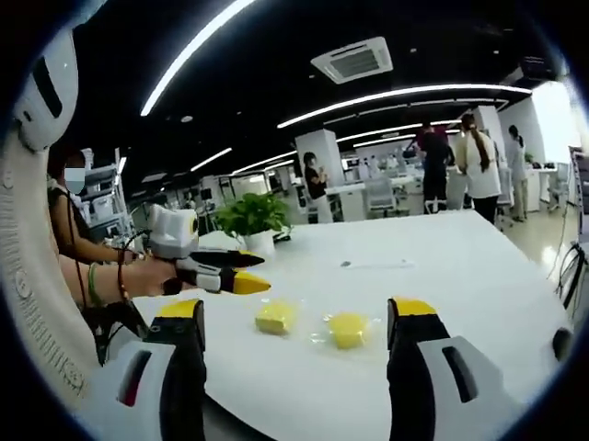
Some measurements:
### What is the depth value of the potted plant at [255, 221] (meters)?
0.866 meters

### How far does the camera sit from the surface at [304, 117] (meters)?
3.982 meters

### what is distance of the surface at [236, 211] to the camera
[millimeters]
889 millimeters

